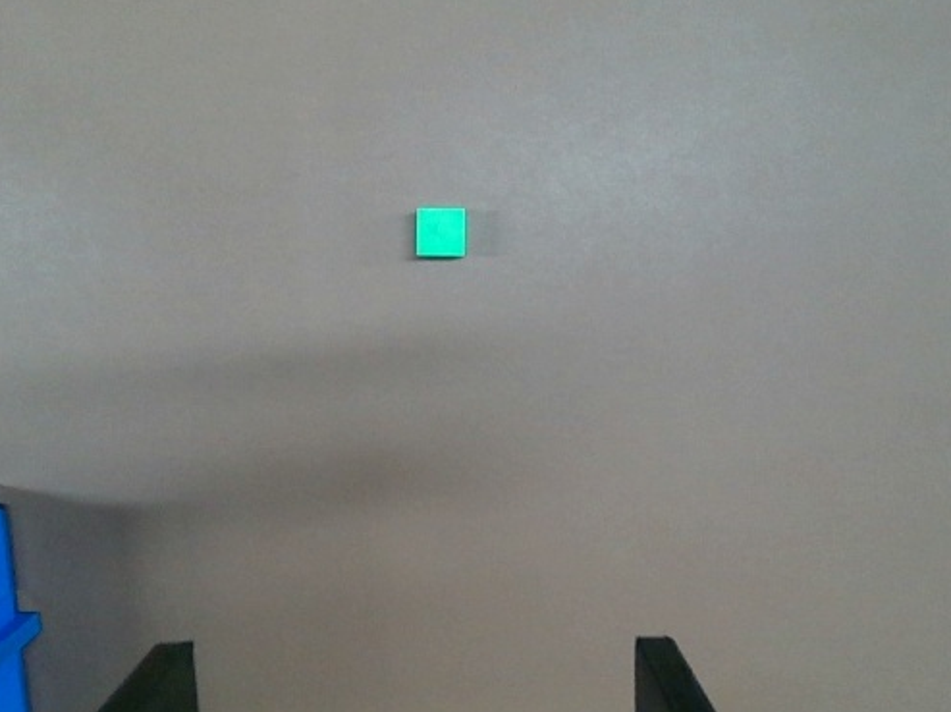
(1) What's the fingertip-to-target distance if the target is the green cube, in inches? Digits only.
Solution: 16.8
